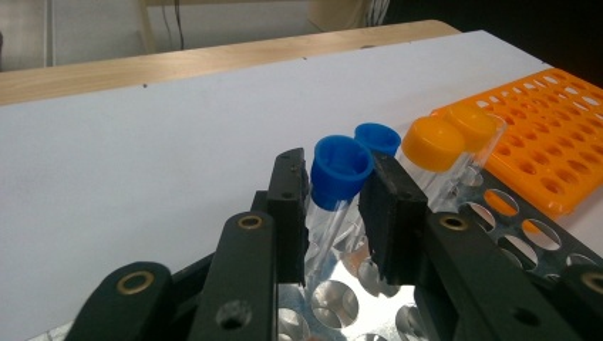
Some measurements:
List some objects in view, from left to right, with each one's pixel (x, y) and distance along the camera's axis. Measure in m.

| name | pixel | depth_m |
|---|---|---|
| test tube with orange cap | [431, 147] | 0.111 |
| test tube with orange cap | [479, 128] | 0.122 |

